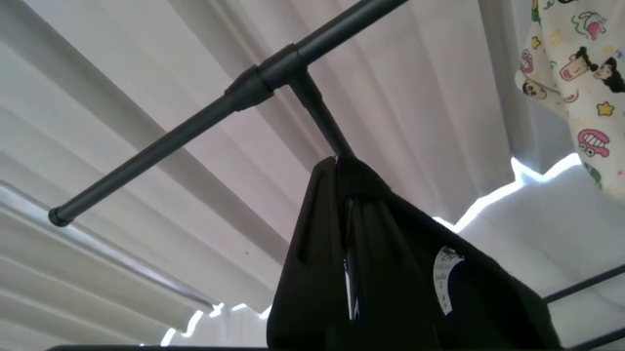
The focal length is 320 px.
1. depth check: the spot at (289,35) vs the spot at (281,158), which is farther
The spot at (281,158).
2. depth check: the spot at (91,168) vs the spot at (503,160), which is farther
The spot at (503,160).
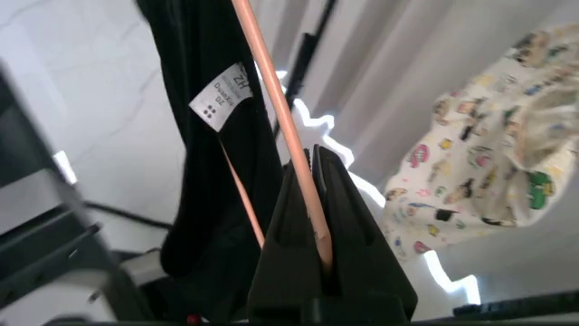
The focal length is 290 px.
3. depth check: the spot at (511,258) vs the spot at (547,17), which is farther
The spot at (511,258).
4. depth check: the spot at (477,63) vs the spot at (397,27), which is farther
The spot at (397,27).
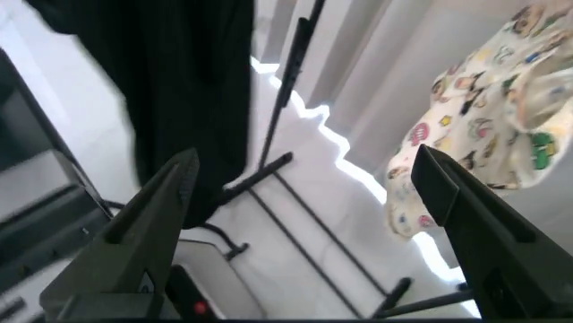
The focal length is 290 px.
5. depth check: the spot at (203,284) vs the spot at (332,239), which is farther
The spot at (332,239).
6. depth check: the spot at (312,92) vs the spot at (329,247), which is farther
The spot at (312,92).
